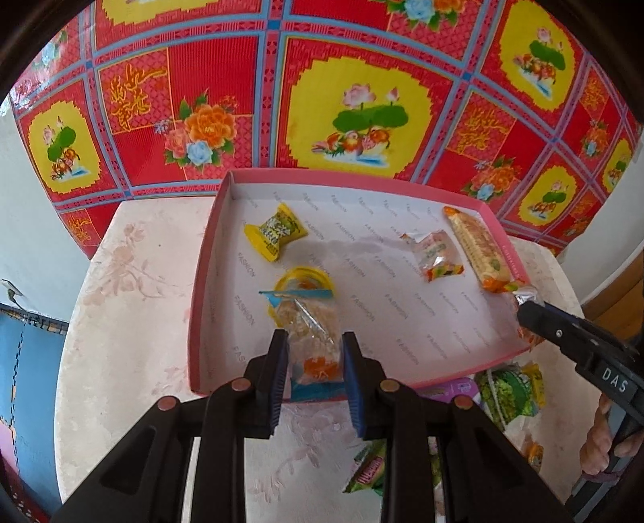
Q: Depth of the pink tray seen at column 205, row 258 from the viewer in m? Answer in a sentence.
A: I'd estimate 0.143m.
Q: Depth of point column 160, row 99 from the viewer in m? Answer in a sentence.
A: I'd estimate 0.125m.
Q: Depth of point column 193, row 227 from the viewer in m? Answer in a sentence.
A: I'd estimate 0.188m.
